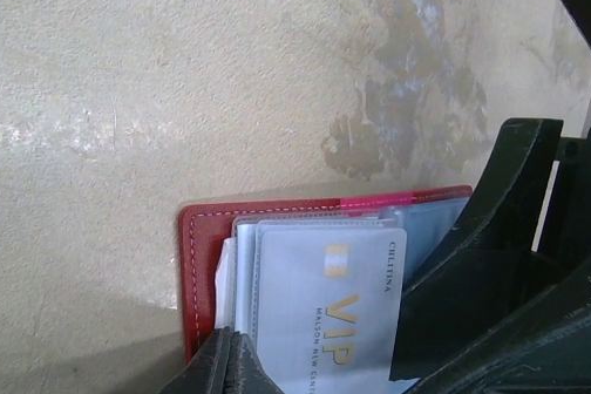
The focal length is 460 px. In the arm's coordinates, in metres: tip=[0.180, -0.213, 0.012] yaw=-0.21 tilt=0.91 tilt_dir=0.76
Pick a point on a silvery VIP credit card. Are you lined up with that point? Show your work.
Silvery VIP credit card: at (326, 292)
Where the gripper would land if it went straight down: (219, 337)
Offset right in the image ≈ 0.031 m
Offset up in the image ≈ 0.015 m
Image right, in the arm's axes = (cos(yaw), sin(yaw)) = (cos(-0.21), sin(-0.21)) = (0.978, -0.208)
Image up, in the arm's axes = (-sin(yaw), cos(yaw)) = (0.208, 0.978)
Move = offset right * image right + offset up * image up = 0.031 * (0.978, -0.208) + 0.015 * (0.208, 0.978) = (0.033, 0.008) m
Goal = tip + move = (0.180, -0.213) + (0.033, 0.008) = (0.213, -0.205) m
Distance to move = sqrt(0.033^2 + 0.008^2) = 0.034 m
Lined up (within 0.02 m)? 0.034 >= 0.02, so no
